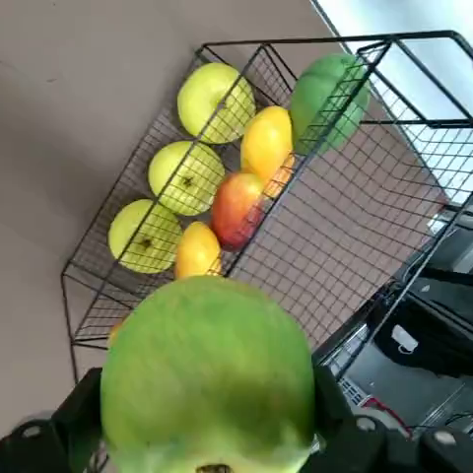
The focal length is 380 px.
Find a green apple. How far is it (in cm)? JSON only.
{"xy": [189, 192], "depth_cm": 54.1}
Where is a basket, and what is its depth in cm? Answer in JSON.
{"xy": [371, 197], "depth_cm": 72.0}
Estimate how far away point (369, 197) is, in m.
0.719
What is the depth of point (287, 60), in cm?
61.5
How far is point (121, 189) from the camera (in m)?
0.609
